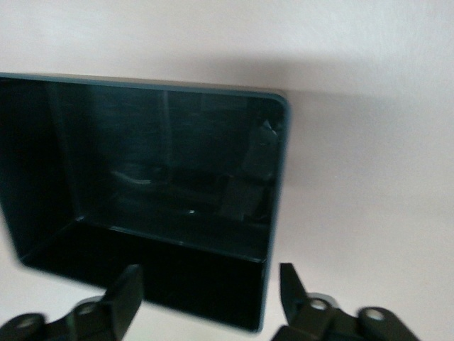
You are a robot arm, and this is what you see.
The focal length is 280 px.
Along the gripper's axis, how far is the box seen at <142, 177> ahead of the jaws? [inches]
Around 8.4 in to go.

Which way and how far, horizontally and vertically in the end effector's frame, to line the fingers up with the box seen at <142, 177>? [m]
Move the gripper 0.105 m to the left and 0.027 m up.

